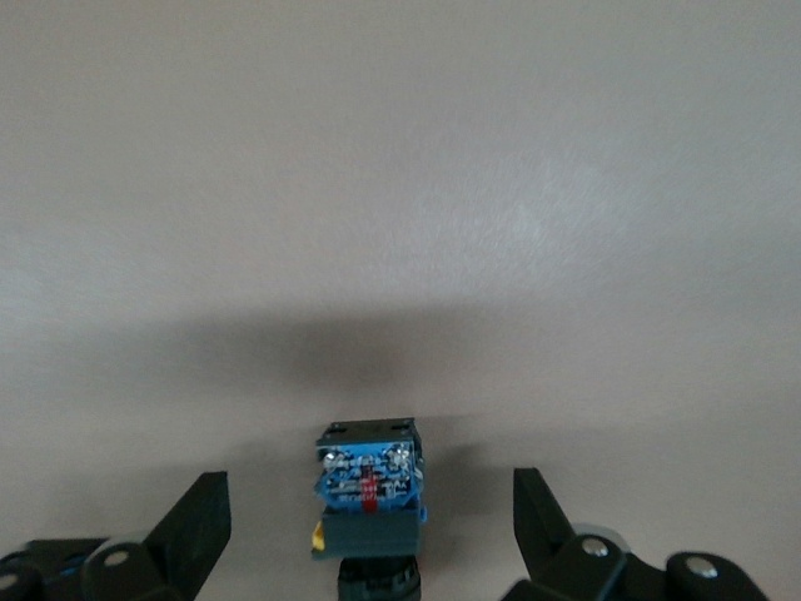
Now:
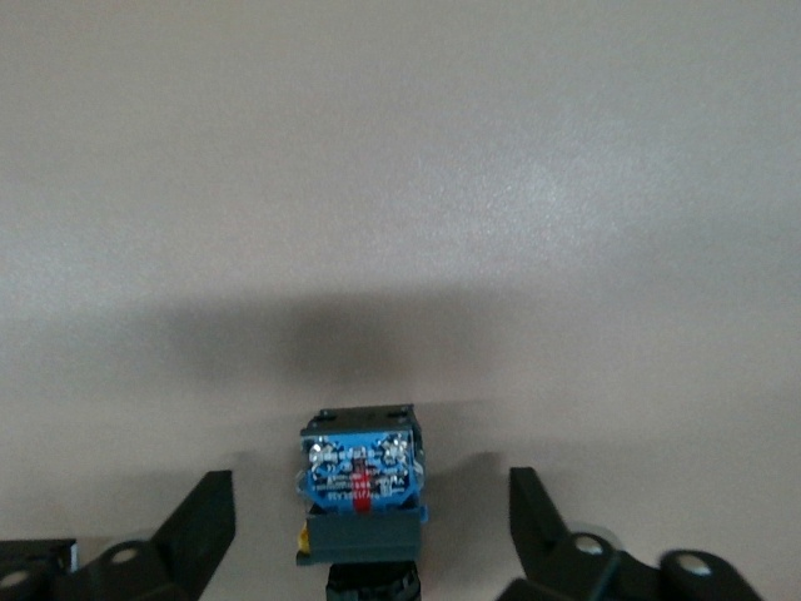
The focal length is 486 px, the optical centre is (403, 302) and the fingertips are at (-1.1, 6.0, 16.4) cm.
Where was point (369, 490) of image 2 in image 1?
[376, 493]
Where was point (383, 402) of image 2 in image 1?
[388, 415]
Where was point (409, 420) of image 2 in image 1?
[411, 431]
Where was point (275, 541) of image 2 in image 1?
[293, 538]
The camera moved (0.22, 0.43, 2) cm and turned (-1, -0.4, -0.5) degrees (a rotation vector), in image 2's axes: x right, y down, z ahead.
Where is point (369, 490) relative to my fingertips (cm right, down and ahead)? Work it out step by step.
Same point in image 1: (376, 493)
Lens distortion: small
With the camera's turn undone = (376, 493) rotated by (1, 0.4, 0.5) degrees = (378, 483)
Parallax in x = 378 − 369 = 9 px, too small to triangulate
Depth ≈ 13.9 cm
Right of the camera = (x − centre x) × depth / focal length = (369 − 403) × 13.9 / 486 = -1.0 cm
Down from the camera = (y − centre y) × depth / focal length = (490 − 302) × 13.9 / 486 = 5.4 cm
From the fingertips = (right, down, depth) − fingertips = (-1.0, 5.4, 13.9) − (-1.1, 6.0, 16.4) = (0.1, -0.6, -2.5) cm
Between the fingers? yes
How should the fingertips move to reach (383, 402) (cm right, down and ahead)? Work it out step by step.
Same point in image 1: (388, 415)
Lens distortion: small
With the camera's turn undone = (388, 415) rotated by (1, 0.4, 0.5) degrees = (391, 406)
Parallax in x = 391 − 383 = 8 px, too small to triangulate
Depth ≈ 16.2 cm
Right of the camera = (x − centre x) × depth / focal length = (383 − 403) × 16.2 / 486 = -0.7 cm
Down from the camera = (y − centre y) × depth / focal length = (402 − 302) × 16.2 / 486 = 3.3 cm
From the fingertips = (right, down, depth) − fingertips = (-0.7, 3.3, 16.2) − (-1.1, 6.0, 16.4) = (0.4, -2.7, -0.2) cm
Between the fingers? no
